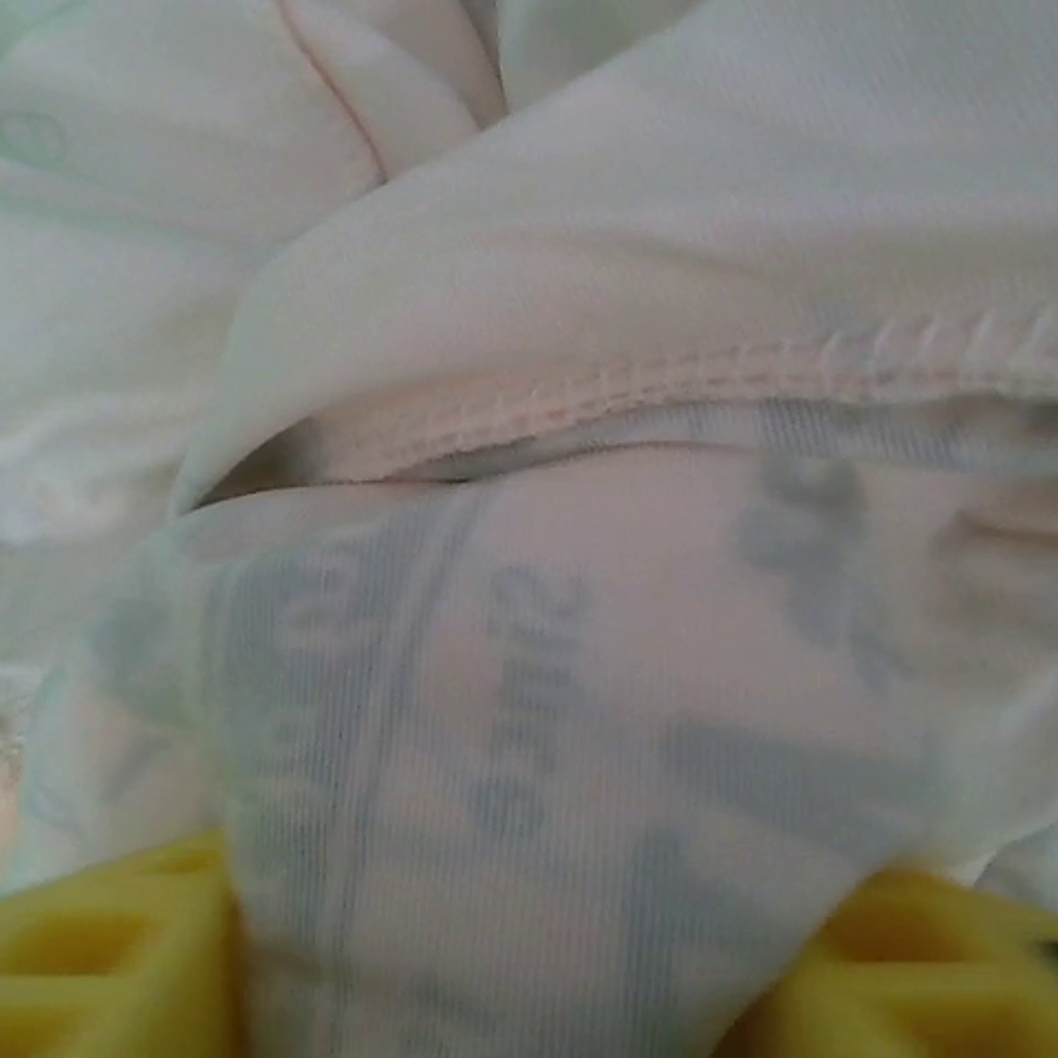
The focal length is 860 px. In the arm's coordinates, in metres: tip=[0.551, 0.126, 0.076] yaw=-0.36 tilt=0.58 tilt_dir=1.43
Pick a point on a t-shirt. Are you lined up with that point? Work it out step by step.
T-shirt: at (534, 660)
Going straight down, the gripper lands at: (480, 856)
Offset right in the picture ≈ 0.009 m
Offset up in the picture ≈ 0.022 m
Picture right, in the arm's axes = (cos(yaw), sin(yaw)) = (cos(-0.36), sin(-0.36)) = (0.936, -0.352)
Picture up, in the arm's axes = (-sin(yaw), cos(yaw)) = (0.352, 0.936)
Move = offset right × picture right + offset up × picture up = 0.009 × (0.936, -0.352) + 0.022 × (0.352, 0.936) = (0.016, 0.017) m
Goal = tip + move = (0.551, 0.126) + (0.016, 0.017) = (0.567, 0.143) m
Length of the move = √(0.016² + 0.017²) = 0.023 m
Lined up (within 0.02 m)? 0.023 ≥ 0.02, so no
